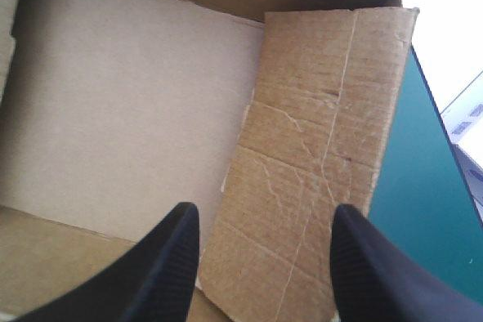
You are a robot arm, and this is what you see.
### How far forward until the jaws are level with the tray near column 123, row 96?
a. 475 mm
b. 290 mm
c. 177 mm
c

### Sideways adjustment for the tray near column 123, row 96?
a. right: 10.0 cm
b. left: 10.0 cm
b

